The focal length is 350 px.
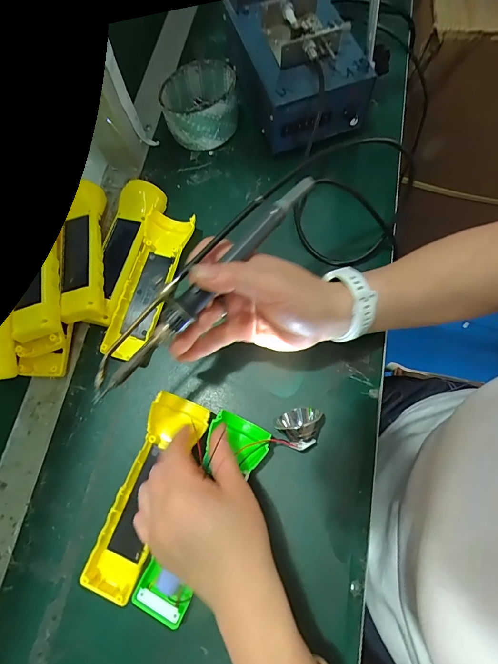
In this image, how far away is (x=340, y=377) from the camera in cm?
34.3

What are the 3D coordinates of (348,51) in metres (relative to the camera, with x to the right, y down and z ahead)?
(0.105, -0.296, 0.375)

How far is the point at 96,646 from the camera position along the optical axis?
0.284m

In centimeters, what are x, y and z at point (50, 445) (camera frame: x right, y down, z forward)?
(-18.7, 10.7, 33.5)

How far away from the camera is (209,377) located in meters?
0.350

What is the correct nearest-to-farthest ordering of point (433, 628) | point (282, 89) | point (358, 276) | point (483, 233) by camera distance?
point (433, 628) → point (358, 276) → point (483, 233) → point (282, 89)

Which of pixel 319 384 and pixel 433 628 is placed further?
pixel 319 384

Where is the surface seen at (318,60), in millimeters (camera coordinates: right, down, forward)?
(70, -274, 358)

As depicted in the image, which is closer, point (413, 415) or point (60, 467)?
point (60, 467)

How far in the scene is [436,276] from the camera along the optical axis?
0.298 meters

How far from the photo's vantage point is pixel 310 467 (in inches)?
12.50

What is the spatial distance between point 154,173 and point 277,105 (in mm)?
161

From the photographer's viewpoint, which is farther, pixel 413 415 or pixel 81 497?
pixel 413 415

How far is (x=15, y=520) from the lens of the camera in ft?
1.038

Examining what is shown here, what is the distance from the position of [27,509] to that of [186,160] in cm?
40.3

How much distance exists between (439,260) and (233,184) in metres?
0.237

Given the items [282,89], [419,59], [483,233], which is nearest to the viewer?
[483,233]

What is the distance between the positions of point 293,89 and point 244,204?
0.400ft

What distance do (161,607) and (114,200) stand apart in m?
0.404

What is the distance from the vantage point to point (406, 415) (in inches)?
16.76

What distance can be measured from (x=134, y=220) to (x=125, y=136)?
0.097 meters

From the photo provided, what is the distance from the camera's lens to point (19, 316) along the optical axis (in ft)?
1.039

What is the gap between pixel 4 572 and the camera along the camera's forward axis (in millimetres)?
304
